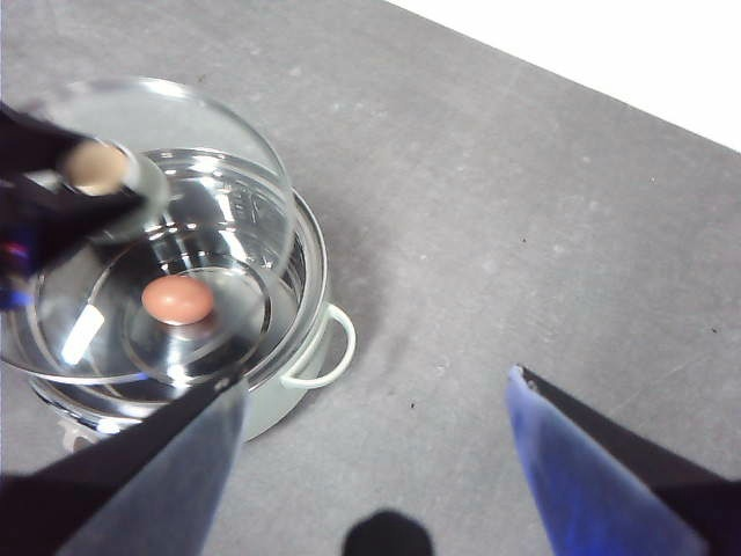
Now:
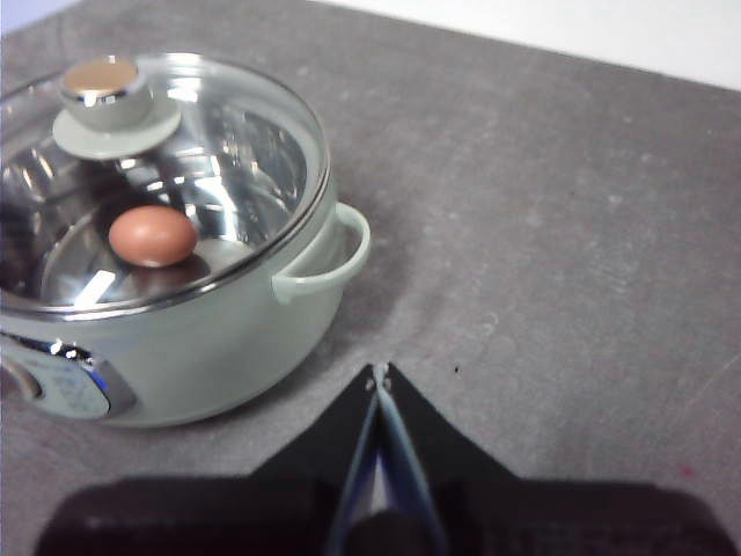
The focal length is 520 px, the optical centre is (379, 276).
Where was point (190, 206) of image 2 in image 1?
[200, 252]
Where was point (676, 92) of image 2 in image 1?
[635, 129]
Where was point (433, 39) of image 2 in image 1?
[423, 39]
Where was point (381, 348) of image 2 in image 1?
[356, 384]
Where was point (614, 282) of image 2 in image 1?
[543, 332]
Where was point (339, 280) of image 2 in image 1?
[331, 380]
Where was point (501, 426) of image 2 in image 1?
[441, 454]
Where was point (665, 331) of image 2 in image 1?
[573, 380]
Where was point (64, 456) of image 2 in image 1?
hidden
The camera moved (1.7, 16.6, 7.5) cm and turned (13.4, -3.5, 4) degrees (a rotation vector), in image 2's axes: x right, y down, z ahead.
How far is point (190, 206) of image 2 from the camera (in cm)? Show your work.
Same point in image 1: (200, 252)
Lens distortion: small
Without the rotation = (200, 252) rotated by (-13.4, 3.5, -4) degrees = (235, 386)
Disparity in y = 386 − 206 = 180 px
Pixels from centre = 386 − 276 = 110 px
Depth = (focal length × move down − pixels from centre × move ahead) ÷ disparity = (520 × 16.6 − 110 × 7.5) ÷ 180 = (8632 − 825) ÷ 180 = 7807 ÷ 180 = 43.4 cm
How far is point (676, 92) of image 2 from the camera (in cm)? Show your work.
Same point in image 1: (635, 129)
Lens distortion: small
Without the rotation = (635, 129) rotated by (-13.4, 3.5, -4) degrees = (657, 234)
Disparity in y = 234 − 92 = 142 px
Pixels from centre = 234 − 276 = -42 px
Depth = (focal length × move down − pixels from centre × move ahead) ÷ disparity = (520 × 16.6 − (-42) × 7.5) ÷ 142 = (8632 − (-315)) ÷ 142 = 8947 ÷ 142 = 63.0 cm
